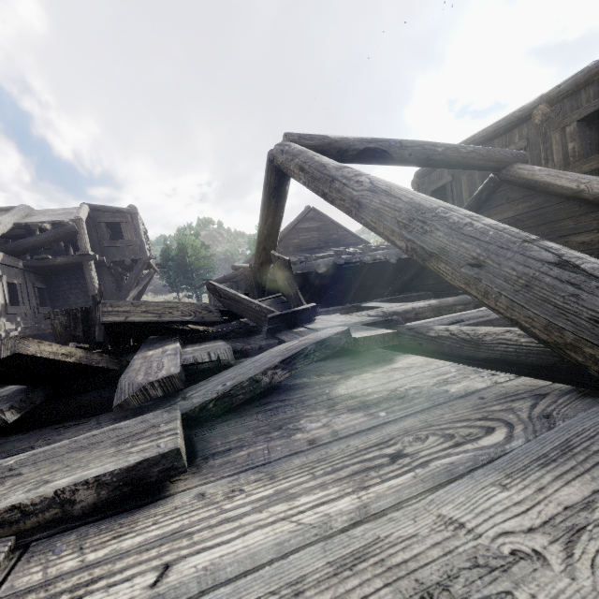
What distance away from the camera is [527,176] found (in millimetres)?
5699

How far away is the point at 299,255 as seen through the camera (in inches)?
718

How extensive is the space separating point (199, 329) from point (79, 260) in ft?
44.9

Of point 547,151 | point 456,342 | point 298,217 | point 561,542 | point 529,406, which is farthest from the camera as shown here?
point 298,217

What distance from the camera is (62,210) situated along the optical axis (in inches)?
585

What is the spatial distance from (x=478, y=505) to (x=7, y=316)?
1545 cm

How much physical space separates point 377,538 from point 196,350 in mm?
2073

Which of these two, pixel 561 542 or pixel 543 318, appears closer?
pixel 561 542

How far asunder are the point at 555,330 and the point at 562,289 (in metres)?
0.18

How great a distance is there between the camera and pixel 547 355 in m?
1.63

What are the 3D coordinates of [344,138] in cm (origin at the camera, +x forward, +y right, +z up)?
(518, 79, 278)

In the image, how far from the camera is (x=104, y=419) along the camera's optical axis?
1.83m

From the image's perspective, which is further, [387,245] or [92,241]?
[387,245]

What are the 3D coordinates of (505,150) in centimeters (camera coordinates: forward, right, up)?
(606, 417, 302)

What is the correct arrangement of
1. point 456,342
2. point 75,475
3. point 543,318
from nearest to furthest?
point 75,475 < point 543,318 < point 456,342

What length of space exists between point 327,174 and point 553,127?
791 cm

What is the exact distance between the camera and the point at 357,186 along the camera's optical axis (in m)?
2.70

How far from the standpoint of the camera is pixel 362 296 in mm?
9789

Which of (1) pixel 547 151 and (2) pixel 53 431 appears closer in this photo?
(2) pixel 53 431

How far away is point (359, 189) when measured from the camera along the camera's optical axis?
8.73ft

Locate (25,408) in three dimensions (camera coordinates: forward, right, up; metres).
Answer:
(1.63, -1.49, -0.59)

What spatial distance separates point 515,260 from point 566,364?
60 cm

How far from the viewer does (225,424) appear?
1493mm
